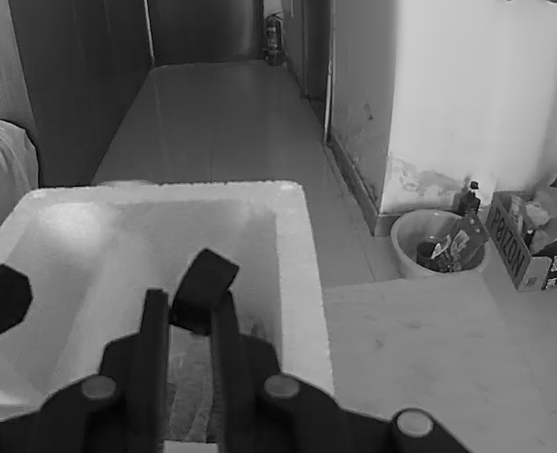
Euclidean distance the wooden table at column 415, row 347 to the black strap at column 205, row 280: 0.3 metres
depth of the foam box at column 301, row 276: 0.2 metres
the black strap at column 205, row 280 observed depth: 0.1 metres
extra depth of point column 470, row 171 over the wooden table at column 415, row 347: 1.2 metres
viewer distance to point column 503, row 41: 1.3 metres
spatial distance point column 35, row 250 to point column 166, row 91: 3.1 metres
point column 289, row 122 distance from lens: 2.6 metres
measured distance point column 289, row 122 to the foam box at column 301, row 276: 2.5 metres
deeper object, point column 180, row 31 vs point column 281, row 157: point column 180, row 31
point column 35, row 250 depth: 0.2 metres
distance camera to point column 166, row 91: 3.1 metres
